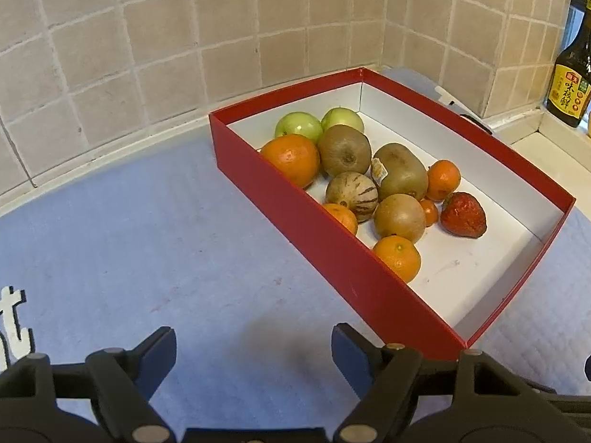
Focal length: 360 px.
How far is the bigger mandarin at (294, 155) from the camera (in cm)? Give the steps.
True size ~ 5.0 cm
Endpoints: (275, 138), (316, 174)
Size in the image = sqrt((316 - 275)**2 + (174 - 138)**2) = 55 px
Depth = focal length * true size / size in the image = 360 * 5.0 / 55 = 32.7 cm
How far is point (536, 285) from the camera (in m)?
0.247
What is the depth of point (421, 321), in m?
0.184
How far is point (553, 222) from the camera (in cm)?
25.4
